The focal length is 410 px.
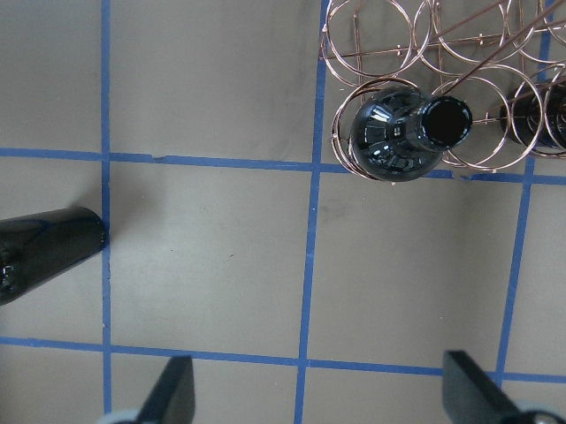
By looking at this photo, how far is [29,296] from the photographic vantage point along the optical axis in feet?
1.65

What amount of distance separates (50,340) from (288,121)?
15.82 inches

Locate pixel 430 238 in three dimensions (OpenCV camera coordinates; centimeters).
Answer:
(16.3, 3.3, 47.0)

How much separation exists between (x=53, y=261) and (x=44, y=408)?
0.27m

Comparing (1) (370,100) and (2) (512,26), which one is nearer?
(1) (370,100)

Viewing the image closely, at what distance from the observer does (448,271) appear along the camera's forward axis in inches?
18.69

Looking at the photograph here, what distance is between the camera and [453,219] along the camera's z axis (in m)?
0.47

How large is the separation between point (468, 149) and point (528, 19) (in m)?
0.15

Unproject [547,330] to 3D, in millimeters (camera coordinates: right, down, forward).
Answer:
(306, 143, 479)

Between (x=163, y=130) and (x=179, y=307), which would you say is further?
(x=179, y=307)

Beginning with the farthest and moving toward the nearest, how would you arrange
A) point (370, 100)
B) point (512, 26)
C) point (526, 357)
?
point (526, 357) > point (512, 26) > point (370, 100)

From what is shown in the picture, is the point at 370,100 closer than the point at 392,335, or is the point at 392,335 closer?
the point at 370,100

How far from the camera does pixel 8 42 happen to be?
0.46 meters

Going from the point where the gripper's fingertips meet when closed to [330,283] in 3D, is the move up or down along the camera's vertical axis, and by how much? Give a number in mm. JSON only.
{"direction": "down", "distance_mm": 28}

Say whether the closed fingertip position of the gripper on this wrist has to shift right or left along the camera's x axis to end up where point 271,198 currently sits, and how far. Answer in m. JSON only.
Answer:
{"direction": "left", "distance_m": 0.031}

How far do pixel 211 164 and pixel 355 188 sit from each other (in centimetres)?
16.6

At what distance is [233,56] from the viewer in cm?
45.1

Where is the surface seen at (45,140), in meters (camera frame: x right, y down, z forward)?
(-0.283, -0.080, 0.474)

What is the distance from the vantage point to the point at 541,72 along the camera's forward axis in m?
0.44

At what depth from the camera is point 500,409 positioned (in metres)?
0.11

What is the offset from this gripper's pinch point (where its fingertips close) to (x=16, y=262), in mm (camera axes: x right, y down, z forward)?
(-235, -16, 176)

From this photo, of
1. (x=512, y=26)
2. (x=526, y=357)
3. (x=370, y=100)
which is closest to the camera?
(x=370, y=100)

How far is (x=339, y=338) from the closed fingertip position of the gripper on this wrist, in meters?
0.35

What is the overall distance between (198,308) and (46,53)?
0.34 meters

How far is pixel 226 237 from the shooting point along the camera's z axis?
1.578 ft

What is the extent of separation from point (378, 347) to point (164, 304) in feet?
0.87

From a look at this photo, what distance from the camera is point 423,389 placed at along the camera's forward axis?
0.50m
